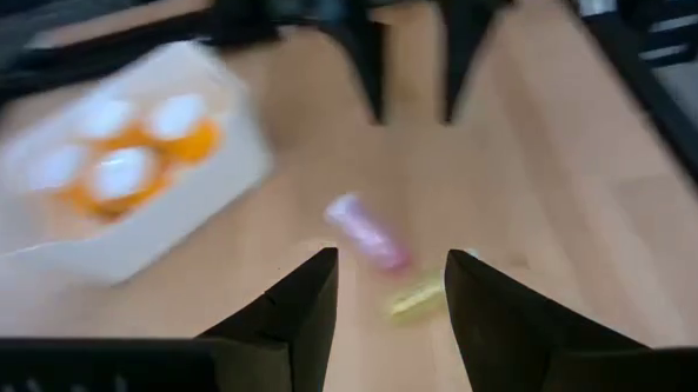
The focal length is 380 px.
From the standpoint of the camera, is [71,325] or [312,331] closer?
[312,331]

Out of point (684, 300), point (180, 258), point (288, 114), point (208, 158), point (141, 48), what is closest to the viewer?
point (684, 300)

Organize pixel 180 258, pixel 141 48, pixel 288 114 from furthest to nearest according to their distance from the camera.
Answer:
pixel 141 48 > pixel 288 114 > pixel 180 258

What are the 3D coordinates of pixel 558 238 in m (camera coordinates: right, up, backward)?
(0.142, -0.029, -0.253)

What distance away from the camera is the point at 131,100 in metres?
0.355

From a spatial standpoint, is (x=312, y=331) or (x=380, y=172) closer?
(x=312, y=331)

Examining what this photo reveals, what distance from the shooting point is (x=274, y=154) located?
367mm

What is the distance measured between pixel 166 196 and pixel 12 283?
0.655 feet

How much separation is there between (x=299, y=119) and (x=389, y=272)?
0.636 ft

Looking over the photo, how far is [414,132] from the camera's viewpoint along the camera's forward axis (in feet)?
1.115

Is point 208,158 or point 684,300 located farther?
point 208,158

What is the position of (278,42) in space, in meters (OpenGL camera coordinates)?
(-0.088, 0.192, -0.482)

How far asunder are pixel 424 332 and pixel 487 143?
0.540 feet

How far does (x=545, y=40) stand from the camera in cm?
37.0

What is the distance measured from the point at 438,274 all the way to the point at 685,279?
0.480 ft

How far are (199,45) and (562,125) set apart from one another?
0.444 meters

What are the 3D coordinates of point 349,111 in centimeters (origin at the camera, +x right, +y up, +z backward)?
(0.0, 8.3, -37.6)

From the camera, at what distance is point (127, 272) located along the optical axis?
31.3 cm

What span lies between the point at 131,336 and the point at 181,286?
0.163 ft

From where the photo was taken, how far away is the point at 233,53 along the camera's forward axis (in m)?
0.492

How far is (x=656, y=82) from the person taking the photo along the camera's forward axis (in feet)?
1.000

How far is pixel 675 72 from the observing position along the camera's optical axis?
1.679 ft

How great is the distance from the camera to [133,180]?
0.290m
